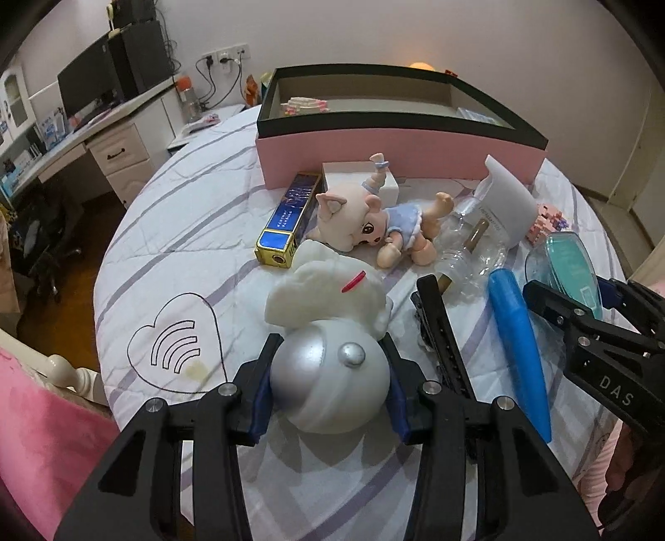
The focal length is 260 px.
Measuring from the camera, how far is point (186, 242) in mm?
162

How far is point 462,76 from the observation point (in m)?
0.933

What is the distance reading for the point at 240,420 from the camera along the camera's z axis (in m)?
0.065

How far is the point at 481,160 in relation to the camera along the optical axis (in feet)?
0.598

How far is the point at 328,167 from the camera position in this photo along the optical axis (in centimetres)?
17.5

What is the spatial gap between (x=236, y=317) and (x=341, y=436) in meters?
0.079

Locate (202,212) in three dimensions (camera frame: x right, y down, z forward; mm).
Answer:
(-96, -47, 179)

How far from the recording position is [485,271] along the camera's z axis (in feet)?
0.434

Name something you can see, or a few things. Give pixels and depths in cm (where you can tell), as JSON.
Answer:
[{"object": "doll", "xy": [374, 225], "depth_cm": 13.7}, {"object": "white figurine", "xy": [328, 333], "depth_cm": 8.0}, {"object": "black hair clip", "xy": [441, 329], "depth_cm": 10.7}, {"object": "clear bottle", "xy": [470, 241]}, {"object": "bed", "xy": [175, 233], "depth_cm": 16.7}, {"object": "blue tube", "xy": [520, 350], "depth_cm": 9.9}]

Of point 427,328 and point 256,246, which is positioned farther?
point 256,246

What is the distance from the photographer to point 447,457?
0.152 ft

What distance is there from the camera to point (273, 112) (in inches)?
8.42

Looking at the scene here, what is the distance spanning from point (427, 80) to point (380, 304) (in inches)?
15.78

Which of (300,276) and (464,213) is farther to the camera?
(464,213)

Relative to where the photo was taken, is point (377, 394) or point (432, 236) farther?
point (432, 236)

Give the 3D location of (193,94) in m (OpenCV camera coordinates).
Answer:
(-0.667, -0.901, 0.921)

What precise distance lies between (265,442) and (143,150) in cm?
110.3

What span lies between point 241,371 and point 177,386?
5.5cm
